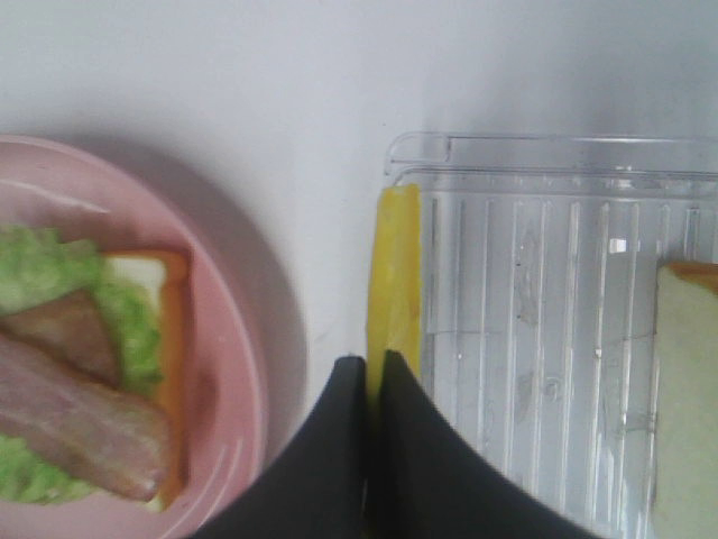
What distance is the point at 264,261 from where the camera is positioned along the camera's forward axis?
24.5 cm

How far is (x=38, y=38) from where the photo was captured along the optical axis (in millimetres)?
247

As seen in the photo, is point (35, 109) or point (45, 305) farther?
point (35, 109)

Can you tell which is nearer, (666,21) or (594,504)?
(666,21)

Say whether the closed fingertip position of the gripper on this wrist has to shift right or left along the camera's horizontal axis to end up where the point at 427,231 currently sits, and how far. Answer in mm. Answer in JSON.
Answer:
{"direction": "right", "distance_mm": 29}

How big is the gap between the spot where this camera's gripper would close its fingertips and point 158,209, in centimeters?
13.0

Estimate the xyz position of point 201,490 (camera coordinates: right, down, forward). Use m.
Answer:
(-0.071, 0.108, 0.253)

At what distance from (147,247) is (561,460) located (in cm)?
19.8

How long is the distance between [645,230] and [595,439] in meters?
0.089

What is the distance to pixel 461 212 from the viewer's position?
0.233 meters

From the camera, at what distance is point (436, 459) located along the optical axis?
78 mm

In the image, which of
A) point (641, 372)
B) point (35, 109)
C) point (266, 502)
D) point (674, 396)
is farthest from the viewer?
point (35, 109)

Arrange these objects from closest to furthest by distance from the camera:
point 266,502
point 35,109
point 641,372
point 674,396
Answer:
1. point 266,502
2. point 674,396
3. point 641,372
4. point 35,109

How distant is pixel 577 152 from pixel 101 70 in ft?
0.666

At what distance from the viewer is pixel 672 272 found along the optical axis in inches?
8.35

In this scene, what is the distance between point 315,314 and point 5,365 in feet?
0.412

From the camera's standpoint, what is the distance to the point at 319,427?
88 millimetres

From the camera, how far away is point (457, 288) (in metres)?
0.237

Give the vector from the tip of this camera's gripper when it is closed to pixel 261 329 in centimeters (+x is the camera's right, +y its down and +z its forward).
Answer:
(-4.4, 0.5, 12.9)

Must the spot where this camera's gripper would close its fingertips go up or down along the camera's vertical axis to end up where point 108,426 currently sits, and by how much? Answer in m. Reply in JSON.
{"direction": "down", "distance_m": 0.038}

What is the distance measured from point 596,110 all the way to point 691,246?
65 mm

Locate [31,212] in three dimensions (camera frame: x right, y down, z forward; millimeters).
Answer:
(-145, -16, 251)

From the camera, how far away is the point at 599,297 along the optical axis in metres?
0.230

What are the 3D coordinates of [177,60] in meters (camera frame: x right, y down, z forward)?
(-0.077, -0.080, 0.241)

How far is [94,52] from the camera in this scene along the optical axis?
9.64 inches

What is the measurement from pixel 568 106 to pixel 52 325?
222 millimetres

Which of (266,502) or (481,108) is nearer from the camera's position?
(266,502)
